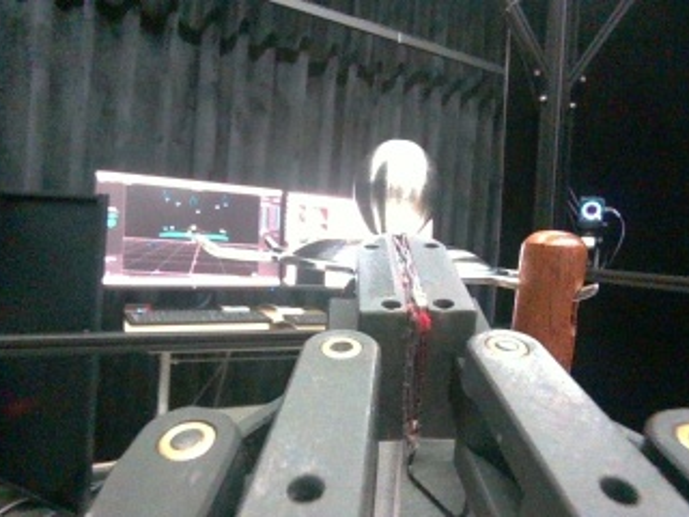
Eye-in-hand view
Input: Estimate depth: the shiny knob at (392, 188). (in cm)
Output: Looks like 16.4 centimetres.
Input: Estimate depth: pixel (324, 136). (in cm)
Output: Looks like 221.2 centimetres.
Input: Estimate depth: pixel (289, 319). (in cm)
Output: Looks like 159.0 centimetres.
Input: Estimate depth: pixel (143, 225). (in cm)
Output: Looks like 149.9 centimetres.
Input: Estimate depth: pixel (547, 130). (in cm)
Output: Looks like 152.2 centimetres.
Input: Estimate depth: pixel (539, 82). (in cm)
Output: Looks like 152.6 centimetres.
